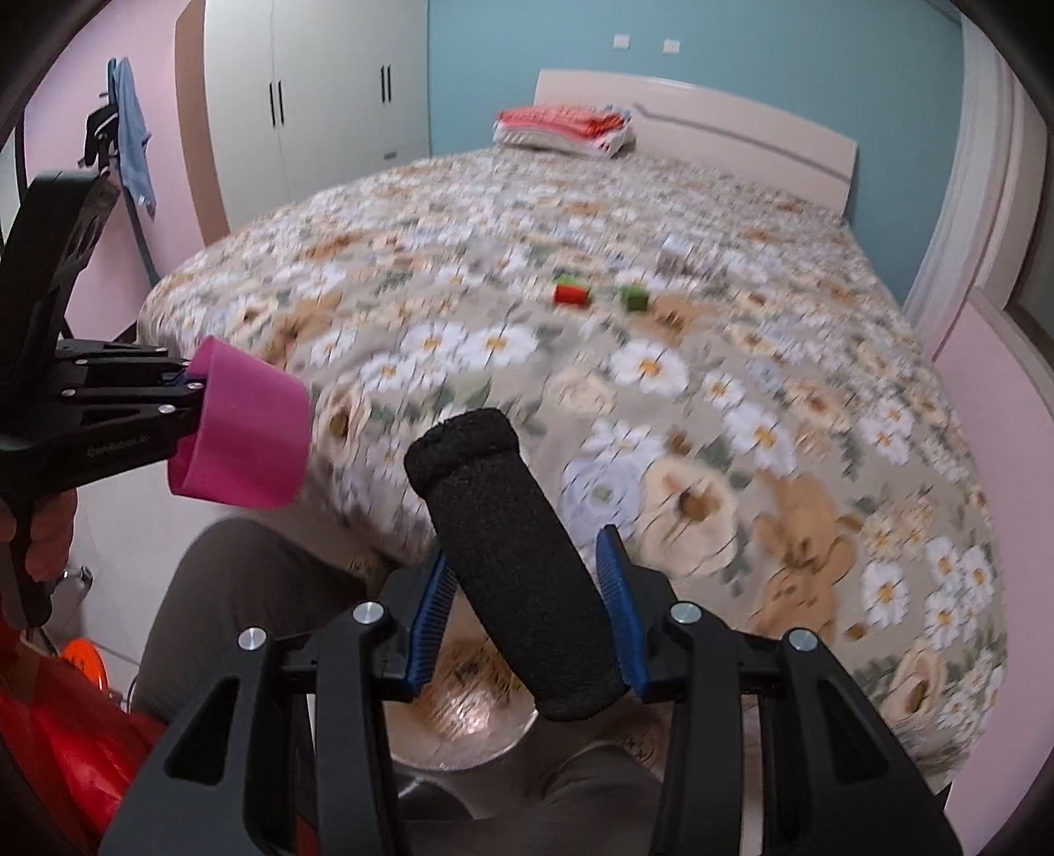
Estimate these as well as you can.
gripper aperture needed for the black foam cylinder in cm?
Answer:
3 centimetres
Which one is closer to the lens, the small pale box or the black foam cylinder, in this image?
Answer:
The black foam cylinder
